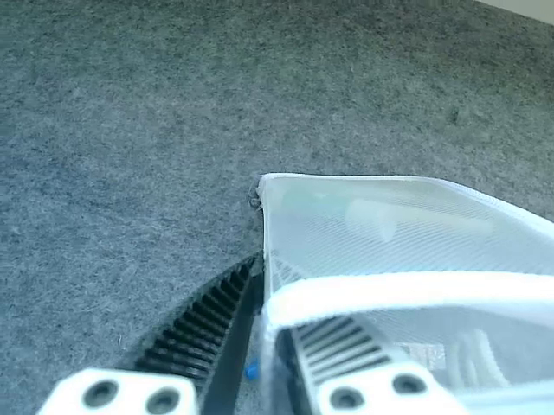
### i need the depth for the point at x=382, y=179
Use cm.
30.2 cm

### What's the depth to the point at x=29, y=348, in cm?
23.1 cm

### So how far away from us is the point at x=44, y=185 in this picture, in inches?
10.4 in

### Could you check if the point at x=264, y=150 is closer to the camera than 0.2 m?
no

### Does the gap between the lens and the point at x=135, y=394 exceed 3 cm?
yes

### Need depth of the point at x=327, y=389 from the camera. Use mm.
75 mm

